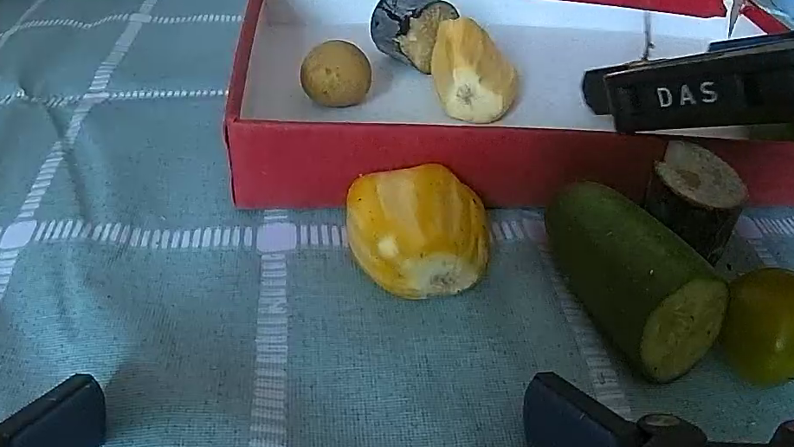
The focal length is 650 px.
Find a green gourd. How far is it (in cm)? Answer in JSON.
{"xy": [634, 277], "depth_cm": 15.6}
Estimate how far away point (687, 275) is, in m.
0.148
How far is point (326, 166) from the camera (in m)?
0.206
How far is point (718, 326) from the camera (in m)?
0.153
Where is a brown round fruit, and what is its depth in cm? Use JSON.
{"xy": [336, 72], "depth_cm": 25.7}
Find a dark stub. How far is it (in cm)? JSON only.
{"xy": [406, 29], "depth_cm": 28.4}
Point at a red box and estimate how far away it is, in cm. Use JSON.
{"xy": [301, 167], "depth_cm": 20.7}
